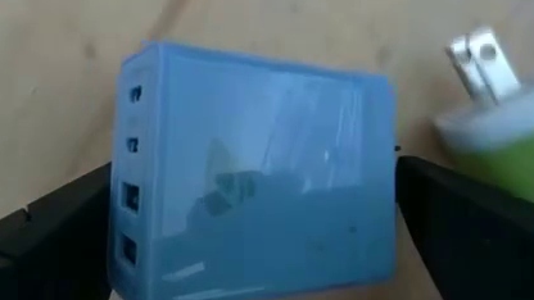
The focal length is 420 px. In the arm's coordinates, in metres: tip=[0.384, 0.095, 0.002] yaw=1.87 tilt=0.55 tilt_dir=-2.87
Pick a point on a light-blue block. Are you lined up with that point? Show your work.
Light-blue block: at (253, 213)
Spot straight below the gripper: (265, 173)
Offset right in the image ~ -0.006 m
Offset up in the image ~ -0.009 m
Image right, in the arm's axes = (cos(yaw), sin(yaw)) = (cos(1.87), sin(1.87)) = (-0.295, 0.956)
Image up, in the arm's axes = (-sin(yaw), cos(yaw)) = (-0.956, -0.295)
Move = offset right * image right + offset up * image up = -0.006 * (-0.295, 0.956) + (-0.009) * (-0.956, -0.295) = (0.010, -0.003) m
Target = tip + move = (0.384, 0.095) + (0.010, -0.003) = (0.394, 0.092) m
Length of the move = sqrt(0.010**2 + (-0.003)**2) = 0.010 m
Lined up (within 0.02 m)? 0.010 < 0.02, so yes
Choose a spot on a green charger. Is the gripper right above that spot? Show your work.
Green charger: at (533, 142)
Spot straight below the gripper: (265, 173)
Offset right in the image ~ 0.051 m
Offset up in the image ~ 0.005 m
Image right, in the arm's axes = (cos(yaw), sin(yaw)) = (cos(1.87), sin(1.87)) = (-0.295, 0.956)
Image up, in the arm's axes = (-sin(yaw), cos(yaw)) = (-0.956, -0.295)
Move = offset right * image right + offset up * image up = 0.051 * (-0.295, 0.956) + 0.005 * (-0.956, -0.295) = (-0.020, 0.047) m
Target = tip + move = (0.384, 0.095) + (-0.020, 0.047) = (0.364, 0.142) m
Length of the move = sqrt((-0.020)**2 + 0.047**2) = 0.051 m
Lined up (within 0.02 m)? 0.051 >= 0.02, so no
